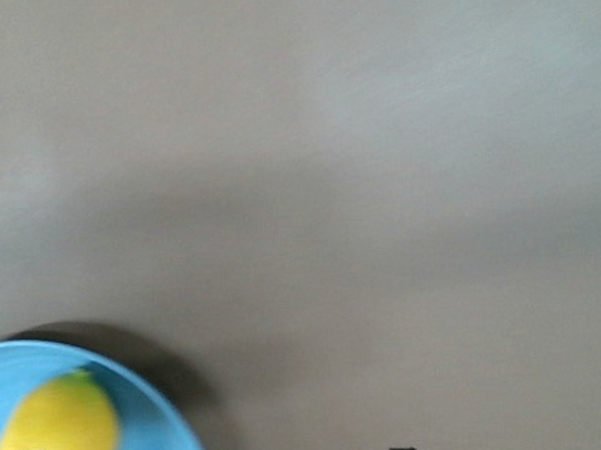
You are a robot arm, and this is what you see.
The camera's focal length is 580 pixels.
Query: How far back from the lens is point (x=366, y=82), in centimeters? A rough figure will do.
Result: Approximately 31 cm
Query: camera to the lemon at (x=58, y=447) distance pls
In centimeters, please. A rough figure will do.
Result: Approximately 28 cm
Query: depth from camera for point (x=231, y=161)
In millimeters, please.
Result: Approximately 321 mm
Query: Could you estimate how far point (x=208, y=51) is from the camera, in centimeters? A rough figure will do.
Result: Approximately 31 cm
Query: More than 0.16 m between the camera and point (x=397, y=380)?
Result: Yes
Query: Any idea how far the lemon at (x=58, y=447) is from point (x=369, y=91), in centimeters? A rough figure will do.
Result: Approximately 24 cm
